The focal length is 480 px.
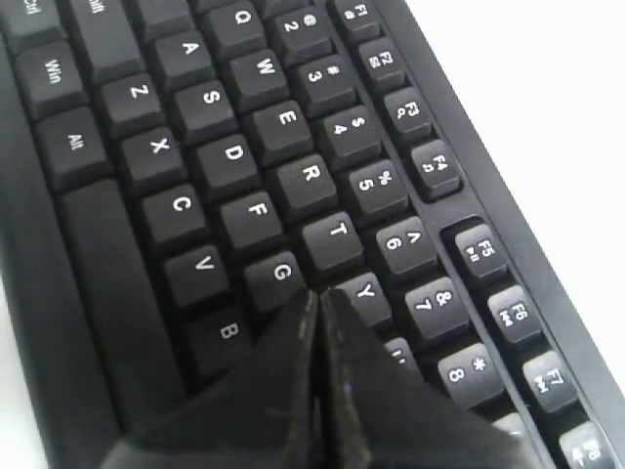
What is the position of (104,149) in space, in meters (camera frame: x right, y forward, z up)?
(-0.059, 0.138, 0.019)

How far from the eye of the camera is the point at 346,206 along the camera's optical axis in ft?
0.461

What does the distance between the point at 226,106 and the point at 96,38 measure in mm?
45

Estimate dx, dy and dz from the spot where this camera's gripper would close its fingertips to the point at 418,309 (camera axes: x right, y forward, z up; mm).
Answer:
(27, 11, 8)

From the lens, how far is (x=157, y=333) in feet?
0.410

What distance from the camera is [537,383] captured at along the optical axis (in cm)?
12.7

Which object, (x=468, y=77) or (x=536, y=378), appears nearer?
(x=536, y=378)

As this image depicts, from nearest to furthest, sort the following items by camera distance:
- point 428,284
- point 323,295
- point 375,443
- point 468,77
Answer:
point 375,443 → point 323,295 → point 428,284 → point 468,77

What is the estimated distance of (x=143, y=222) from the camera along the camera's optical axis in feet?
0.438

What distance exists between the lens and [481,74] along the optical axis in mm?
183

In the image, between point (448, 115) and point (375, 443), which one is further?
point (448, 115)

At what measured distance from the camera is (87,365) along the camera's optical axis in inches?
4.89

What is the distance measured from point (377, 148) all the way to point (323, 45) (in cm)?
3.8

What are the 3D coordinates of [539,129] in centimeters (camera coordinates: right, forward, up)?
(8.5, 18.0, 3.2)

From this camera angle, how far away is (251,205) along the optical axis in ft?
0.446

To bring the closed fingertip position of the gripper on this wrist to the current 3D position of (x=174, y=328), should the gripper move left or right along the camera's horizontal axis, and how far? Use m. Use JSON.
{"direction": "left", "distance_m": 0.038}

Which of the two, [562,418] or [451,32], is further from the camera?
[451,32]

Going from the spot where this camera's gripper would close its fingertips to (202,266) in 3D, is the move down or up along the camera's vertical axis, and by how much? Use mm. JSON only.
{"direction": "up", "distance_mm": 20}

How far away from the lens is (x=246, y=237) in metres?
0.133

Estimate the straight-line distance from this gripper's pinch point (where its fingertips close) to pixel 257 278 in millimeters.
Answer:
25

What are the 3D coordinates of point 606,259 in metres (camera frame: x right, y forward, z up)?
(0.103, 0.170, -0.016)

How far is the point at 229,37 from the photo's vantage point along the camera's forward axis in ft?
0.495

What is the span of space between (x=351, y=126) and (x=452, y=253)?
48 mm

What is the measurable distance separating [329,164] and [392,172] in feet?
0.061

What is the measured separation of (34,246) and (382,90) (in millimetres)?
110

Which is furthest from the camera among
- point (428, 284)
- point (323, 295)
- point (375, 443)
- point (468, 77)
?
point (468, 77)

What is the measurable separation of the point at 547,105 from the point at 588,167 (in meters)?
0.028
